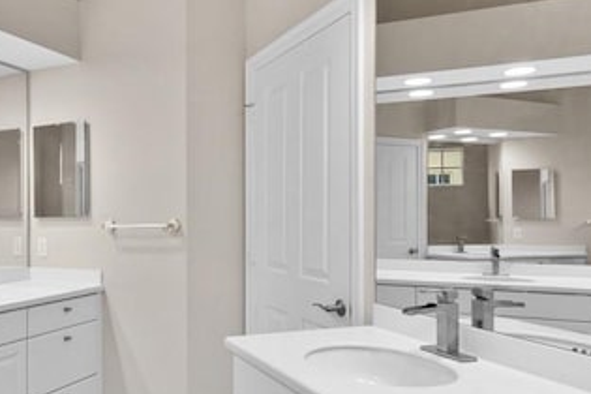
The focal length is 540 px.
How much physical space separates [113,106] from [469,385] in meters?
2.29

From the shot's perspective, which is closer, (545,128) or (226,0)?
(545,128)

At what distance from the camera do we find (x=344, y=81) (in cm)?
200

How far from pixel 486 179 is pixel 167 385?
1.90m

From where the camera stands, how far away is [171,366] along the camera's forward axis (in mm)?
2705

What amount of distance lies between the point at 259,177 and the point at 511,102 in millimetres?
1310

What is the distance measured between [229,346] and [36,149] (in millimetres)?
1982

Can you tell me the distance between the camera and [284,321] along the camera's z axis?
7.87ft

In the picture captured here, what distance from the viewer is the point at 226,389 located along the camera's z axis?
277cm

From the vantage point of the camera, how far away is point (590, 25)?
138 centimetres

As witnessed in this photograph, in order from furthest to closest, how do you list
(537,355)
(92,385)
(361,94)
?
(92,385) > (361,94) > (537,355)

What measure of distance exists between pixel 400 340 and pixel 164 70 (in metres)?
1.82

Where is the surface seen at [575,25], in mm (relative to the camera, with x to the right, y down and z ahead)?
(628, -394, 1402)

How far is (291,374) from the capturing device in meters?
1.33

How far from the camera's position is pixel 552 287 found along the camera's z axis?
146 cm

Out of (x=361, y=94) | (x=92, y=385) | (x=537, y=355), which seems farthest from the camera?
(x=92, y=385)

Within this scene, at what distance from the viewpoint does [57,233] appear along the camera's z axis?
2903 millimetres

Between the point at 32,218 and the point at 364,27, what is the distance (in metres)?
2.16

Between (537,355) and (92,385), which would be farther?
(92,385)

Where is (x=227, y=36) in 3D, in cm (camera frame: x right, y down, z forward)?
(-37, -85, 285)

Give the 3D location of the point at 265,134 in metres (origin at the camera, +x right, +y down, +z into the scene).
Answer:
(-0.16, -0.30, 2.59)

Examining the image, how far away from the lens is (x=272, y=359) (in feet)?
4.81

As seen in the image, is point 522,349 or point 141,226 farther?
point 141,226
